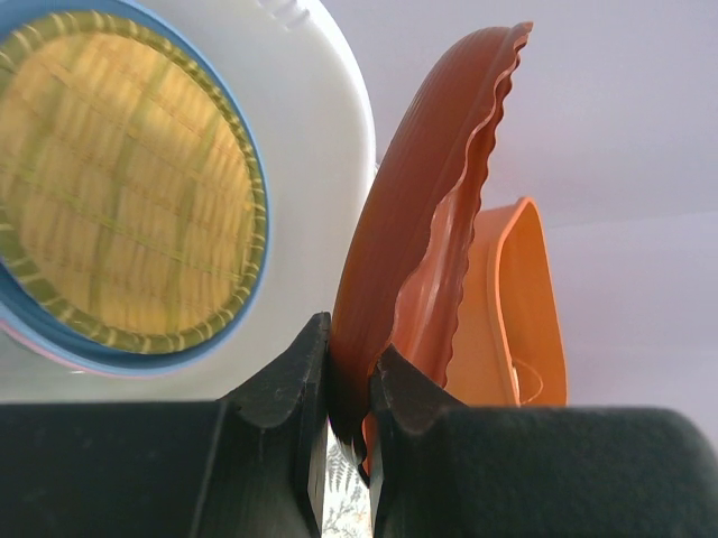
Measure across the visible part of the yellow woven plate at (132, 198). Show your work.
Real span ≈ 17.0 cm
Opposite edges: (133, 22), (133, 351)
Span in the image = 351 − 22 = 329 px
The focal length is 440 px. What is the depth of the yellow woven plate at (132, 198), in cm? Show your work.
Distance = focal length × real span ÷ span in the image = 440 × 17.0 ÷ 329 = 22.7 cm
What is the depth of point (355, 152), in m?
0.32
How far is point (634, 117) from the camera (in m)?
0.52
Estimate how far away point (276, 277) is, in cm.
34.1
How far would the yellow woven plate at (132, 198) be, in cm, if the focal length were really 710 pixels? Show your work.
Distance = focal length × real span ÷ span in the image = 710 × 17.0 ÷ 329 = 36.7 cm
